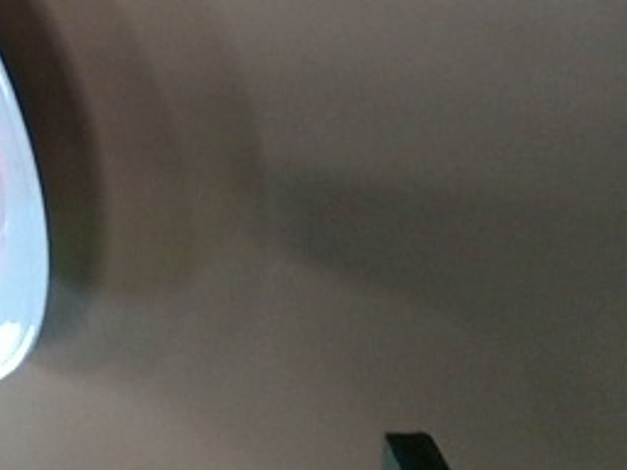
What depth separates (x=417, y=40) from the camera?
22.9 centimetres

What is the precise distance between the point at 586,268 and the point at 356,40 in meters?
0.076

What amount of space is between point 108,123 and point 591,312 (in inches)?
6.57

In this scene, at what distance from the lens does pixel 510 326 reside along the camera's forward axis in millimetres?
247

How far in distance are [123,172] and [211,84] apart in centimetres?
6.2

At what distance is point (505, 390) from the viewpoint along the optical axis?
25.7cm

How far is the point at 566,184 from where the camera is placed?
221 mm

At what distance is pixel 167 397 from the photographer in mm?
360

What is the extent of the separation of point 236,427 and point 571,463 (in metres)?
0.124

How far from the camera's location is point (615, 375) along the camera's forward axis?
0.770 feet

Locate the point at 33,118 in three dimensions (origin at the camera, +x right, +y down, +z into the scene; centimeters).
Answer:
(-10.6, -4.4, 34.8)

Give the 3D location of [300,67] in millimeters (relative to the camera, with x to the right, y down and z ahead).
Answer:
(-4, -45, 255)

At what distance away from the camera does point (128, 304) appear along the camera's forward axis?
1.160 ft

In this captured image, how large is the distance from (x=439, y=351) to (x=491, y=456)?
3.0 centimetres

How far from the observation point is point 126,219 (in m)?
0.334

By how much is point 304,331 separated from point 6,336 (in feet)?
0.430

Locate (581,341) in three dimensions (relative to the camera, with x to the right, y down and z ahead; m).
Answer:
(0.061, 0.024, 0.236)

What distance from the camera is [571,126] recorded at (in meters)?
0.214
